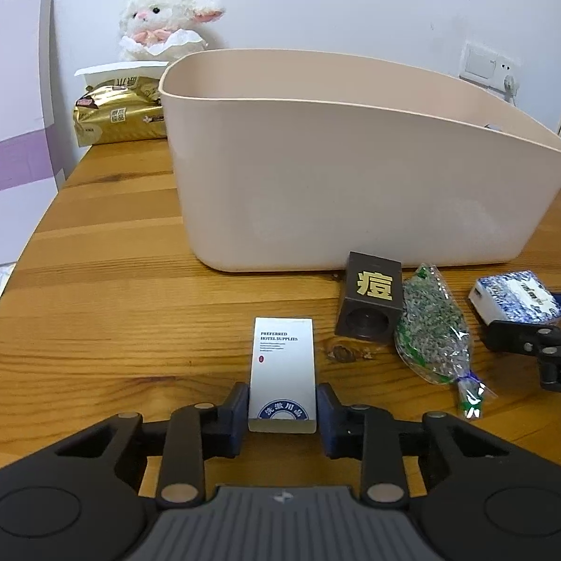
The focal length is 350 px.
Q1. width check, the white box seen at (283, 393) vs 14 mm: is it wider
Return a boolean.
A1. true

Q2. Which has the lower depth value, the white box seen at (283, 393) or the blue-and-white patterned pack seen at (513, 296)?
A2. The white box is the nearer one.

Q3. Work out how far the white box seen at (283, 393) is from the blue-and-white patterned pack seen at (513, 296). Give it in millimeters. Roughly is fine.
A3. Roughly 165 mm.

